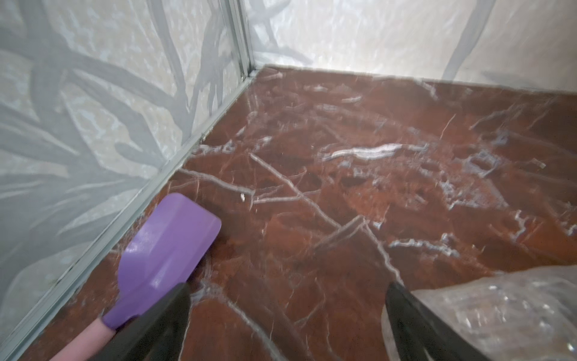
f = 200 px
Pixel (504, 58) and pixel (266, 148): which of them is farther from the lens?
pixel (504, 58)
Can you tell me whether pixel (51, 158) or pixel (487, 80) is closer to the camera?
pixel (51, 158)
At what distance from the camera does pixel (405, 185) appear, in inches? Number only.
8.5
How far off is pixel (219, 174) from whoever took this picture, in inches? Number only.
9.6
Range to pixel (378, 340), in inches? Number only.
5.5
